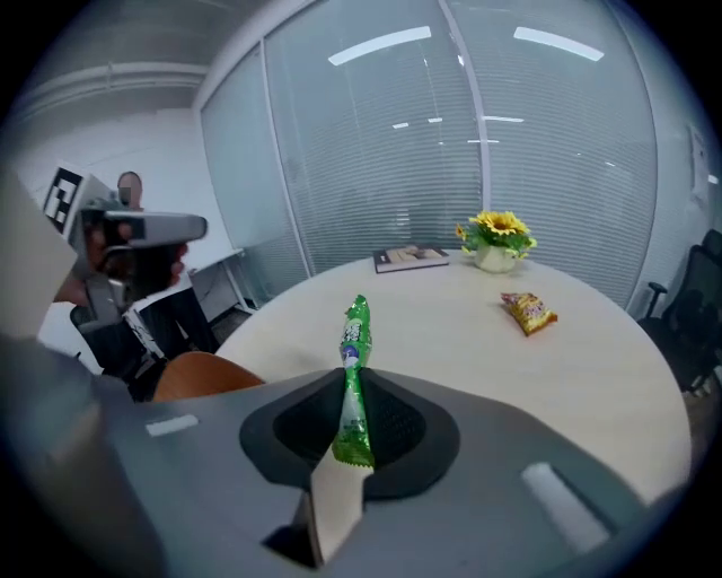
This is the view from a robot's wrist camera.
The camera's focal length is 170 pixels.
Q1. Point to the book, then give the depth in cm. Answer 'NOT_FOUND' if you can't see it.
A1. [410, 259], 52.5 cm

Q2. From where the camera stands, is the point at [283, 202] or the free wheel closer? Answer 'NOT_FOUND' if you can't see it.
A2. NOT_FOUND

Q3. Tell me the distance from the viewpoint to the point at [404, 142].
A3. 60.4 cm

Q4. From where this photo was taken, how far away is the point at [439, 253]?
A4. 52.9 cm

